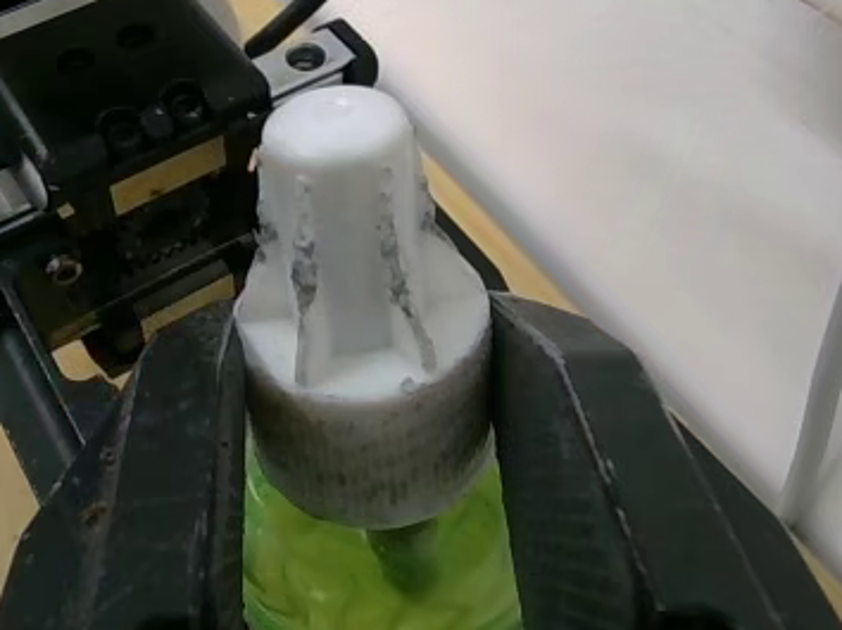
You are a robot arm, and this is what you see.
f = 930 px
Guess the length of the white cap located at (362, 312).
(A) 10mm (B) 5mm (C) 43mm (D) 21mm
C
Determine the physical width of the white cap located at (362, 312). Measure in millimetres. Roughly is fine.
24mm
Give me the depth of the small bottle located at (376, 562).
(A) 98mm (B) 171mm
A
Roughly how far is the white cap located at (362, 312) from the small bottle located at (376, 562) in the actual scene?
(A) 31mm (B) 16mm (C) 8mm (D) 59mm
A
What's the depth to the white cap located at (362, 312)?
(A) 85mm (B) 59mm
A
